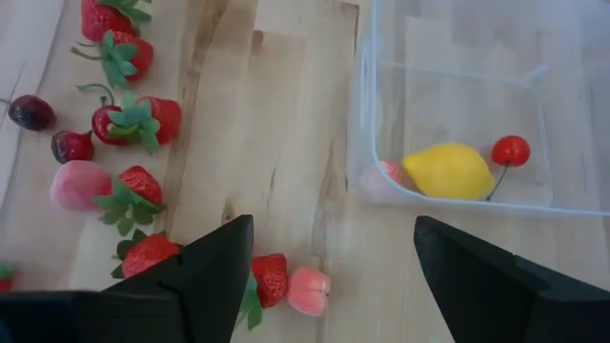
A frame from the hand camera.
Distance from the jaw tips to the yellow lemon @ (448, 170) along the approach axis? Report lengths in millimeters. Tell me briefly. 97 mm ahead.
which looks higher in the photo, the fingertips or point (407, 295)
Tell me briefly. The fingertips are higher in the photo.
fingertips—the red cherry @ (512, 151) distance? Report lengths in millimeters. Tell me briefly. Roughly 196 mm.
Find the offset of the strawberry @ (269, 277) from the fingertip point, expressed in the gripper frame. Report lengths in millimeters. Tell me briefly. 33 mm to the left, 66 mm down and 57 mm forward.
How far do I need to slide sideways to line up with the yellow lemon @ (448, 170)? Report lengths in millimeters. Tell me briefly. Something like 83 mm to the right.
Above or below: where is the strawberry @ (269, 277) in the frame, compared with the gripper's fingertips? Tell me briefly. In the frame, the strawberry @ (269, 277) is below the gripper's fingertips.
